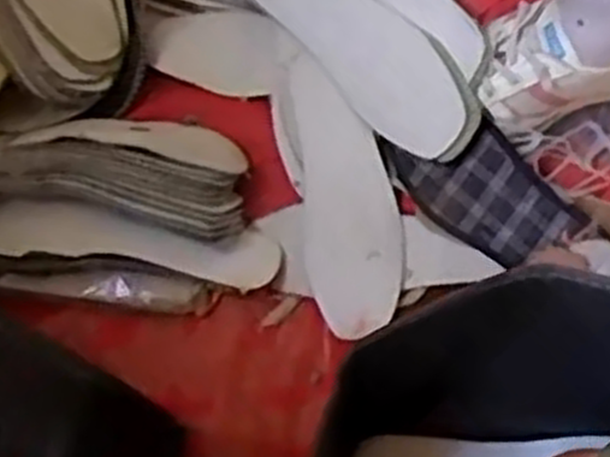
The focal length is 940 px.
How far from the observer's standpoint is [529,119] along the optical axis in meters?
0.662

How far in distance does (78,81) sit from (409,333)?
0.376 meters

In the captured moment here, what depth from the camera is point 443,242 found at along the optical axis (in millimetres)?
648

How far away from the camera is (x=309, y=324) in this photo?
2.169 ft

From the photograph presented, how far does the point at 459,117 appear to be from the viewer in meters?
0.637

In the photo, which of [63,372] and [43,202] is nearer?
[63,372]

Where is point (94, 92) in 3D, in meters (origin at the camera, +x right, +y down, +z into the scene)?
(-0.153, -0.103, 0.743)

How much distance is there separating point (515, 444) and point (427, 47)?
0.286 m

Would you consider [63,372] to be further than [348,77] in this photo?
No

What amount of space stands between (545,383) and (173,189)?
0.963 ft

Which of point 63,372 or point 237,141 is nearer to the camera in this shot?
point 63,372

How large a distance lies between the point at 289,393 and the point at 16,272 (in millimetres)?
209

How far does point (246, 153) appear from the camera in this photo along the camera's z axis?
0.721 metres

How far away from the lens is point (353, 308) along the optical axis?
0.632m

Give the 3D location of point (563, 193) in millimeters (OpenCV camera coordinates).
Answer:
(175, -24, 623)

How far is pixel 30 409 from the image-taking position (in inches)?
18.80

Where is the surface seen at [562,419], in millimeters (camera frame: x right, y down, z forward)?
(151, 113, 545)

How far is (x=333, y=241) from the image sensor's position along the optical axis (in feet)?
2.152

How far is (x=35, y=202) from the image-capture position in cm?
70.2

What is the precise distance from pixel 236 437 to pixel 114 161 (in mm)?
204

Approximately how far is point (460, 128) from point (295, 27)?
16.8cm
